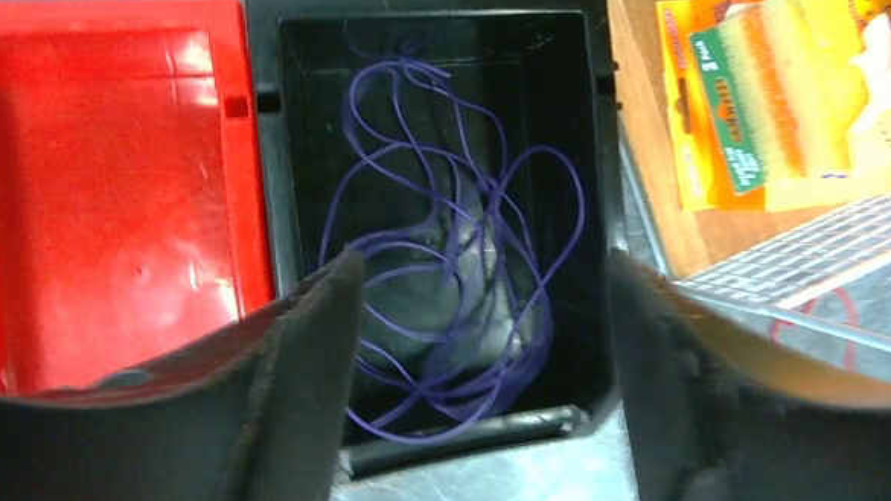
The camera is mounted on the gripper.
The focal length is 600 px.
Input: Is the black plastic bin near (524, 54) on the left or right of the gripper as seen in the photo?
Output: Right.
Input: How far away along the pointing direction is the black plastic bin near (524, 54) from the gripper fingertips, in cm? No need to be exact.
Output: 13 centimetres.
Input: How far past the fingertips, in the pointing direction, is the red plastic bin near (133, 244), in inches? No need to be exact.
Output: 2 inches.
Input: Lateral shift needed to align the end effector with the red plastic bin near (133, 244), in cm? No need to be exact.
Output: 14 centimetres left.
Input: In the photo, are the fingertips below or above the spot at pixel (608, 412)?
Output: Above.
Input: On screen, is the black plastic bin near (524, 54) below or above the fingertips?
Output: Above.
